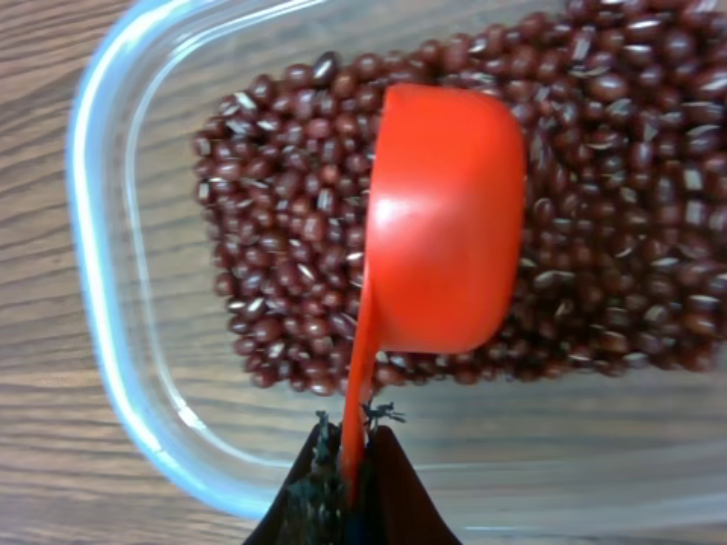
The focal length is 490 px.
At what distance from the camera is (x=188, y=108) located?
0.589 ft

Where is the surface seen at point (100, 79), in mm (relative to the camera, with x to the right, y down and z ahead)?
(-99, -73, 184)

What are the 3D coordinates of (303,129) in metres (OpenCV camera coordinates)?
(-0.016, -0.039, 0.135)

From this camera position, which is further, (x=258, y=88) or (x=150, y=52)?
(x=150, y=52)

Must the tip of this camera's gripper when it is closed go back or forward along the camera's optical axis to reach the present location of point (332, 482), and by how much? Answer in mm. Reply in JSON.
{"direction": "back", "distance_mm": 26}

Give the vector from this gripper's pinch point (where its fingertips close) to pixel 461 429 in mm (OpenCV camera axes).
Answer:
(33, 18, 70)

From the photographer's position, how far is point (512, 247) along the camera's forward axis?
0.315ft

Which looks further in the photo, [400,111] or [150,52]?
[150,52]

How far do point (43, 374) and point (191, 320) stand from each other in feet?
0.248

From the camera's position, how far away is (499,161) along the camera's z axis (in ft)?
0.303

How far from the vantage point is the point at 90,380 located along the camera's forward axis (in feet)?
0.653

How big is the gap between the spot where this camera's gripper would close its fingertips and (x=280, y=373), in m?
0.056

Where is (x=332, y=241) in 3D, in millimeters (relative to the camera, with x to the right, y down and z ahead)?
(-8, -8, 134)

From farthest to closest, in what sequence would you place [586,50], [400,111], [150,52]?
1. [150,52]
2. [586,50]
3. [400,111]

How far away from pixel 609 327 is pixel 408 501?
8.0 cm

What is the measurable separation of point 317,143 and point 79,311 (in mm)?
130

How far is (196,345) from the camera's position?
18.6 cm

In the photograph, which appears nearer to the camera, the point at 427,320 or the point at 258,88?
the point at 427,320

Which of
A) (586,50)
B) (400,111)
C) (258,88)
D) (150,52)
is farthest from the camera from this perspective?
(150,52)

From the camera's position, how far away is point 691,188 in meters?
0.112

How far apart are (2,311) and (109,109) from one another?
3.90 inches

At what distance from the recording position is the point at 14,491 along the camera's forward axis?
0.699 ft

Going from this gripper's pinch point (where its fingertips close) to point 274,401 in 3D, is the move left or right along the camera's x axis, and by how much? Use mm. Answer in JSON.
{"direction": "left", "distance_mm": 33}

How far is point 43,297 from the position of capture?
0.201 m

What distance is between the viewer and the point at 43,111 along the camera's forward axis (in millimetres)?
195

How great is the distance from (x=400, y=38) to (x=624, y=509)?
167 mm

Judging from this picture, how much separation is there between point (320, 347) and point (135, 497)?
0.396 feet
